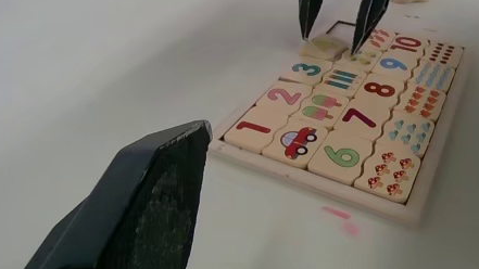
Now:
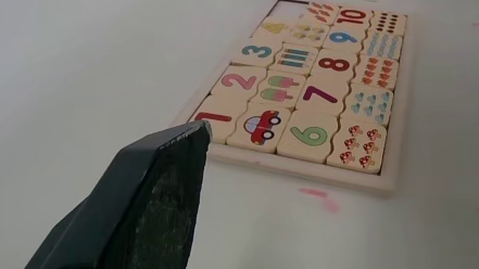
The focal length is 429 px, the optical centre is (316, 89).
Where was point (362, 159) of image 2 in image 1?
[390, 187]
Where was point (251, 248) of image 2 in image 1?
[264, 257]
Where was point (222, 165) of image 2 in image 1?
[253, 174]
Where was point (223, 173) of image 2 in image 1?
[253, 181]
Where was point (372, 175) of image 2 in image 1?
[397, 203]
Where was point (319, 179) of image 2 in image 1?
[344, 200]
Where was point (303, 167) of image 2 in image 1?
[330, 186]
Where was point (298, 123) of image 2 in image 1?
[333, 142]
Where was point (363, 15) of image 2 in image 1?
[418, 44]
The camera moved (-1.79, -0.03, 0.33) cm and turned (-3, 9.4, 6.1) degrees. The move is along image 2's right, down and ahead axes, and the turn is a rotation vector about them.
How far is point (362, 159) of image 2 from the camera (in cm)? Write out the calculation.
In image 1: (390, 187)
Lens distortion: small
With the camera's turn undone = (390, 187) rotated by (3, -9.4, -6.1) degrees = (327, 158)
Parallax in x = 327 - 362 = -35 px
Pixels from centre = 327 - 316 = 11 px
Depth = (focal length × move right - pixels from centre × move ahead) / parallax = (429 × (-1.79) - 11 × 0.33) / (-35) = (-767.91 - 3.63) / (-35) = -771.54 / (-35) = 22.0 cm
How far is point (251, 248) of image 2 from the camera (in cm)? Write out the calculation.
In image 1: (264, 257)
Lens distortion: small
With the camera's turn undone = (264, 257) rotated by (3, -9.4, -6.1) degrees = (210, 245)
Parallax in x = 210 - 251 = -41 px
Pixels from centre = 210 - 316 = -106 px
Depth = (focal length × move right - pixels from centre × move ahead) / parallax = (429 × (-1.79) - (-106) × 0.33) / (-41) = (-767.91 - (-34.98)) / (-41) = -732.93 / (-41) = 17.9 cm
